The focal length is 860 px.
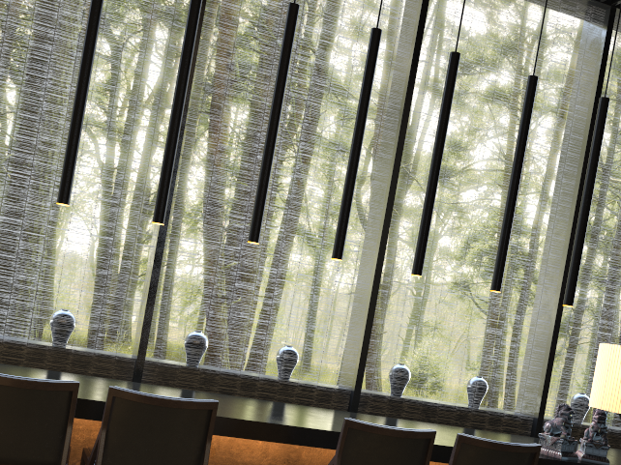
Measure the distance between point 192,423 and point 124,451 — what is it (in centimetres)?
30

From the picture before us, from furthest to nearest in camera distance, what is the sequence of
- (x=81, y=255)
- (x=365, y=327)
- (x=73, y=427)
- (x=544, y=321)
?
(x=544, y=321)
(x=365, y=327)
(x=81, y=255)
(x=73, y=427)

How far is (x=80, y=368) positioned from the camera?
5.43 meters

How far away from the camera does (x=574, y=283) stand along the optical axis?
16.6 ft

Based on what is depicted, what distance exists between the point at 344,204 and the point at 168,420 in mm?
1654

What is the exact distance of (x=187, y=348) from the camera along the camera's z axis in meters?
5.62

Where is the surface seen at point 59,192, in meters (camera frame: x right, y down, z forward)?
(-1.21, -0.19, 4.26)

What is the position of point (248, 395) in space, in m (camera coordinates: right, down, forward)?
(-0.42, 1.10, 5.72)

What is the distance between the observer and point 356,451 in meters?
3.80

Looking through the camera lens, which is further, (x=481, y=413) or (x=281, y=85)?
(x=481, y=413)

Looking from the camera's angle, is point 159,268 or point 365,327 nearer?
point 159,268

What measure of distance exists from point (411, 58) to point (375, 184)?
0.90 meters

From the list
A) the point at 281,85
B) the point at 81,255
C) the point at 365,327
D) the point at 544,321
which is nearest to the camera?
the point at 281,85

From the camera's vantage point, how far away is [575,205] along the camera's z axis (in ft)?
21.2

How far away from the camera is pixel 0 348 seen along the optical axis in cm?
530

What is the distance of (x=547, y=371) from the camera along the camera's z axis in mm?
6316

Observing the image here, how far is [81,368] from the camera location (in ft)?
17.8

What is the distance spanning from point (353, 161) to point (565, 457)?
2.03 m

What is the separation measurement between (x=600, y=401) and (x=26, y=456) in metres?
2.25

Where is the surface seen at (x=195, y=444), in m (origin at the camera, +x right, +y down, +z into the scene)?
(-0.49, 0.91, 3.62)

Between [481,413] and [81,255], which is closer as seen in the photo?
[81,255]

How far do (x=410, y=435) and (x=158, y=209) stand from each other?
1695 mm

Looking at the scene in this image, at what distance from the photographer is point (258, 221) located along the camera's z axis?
14.8ft
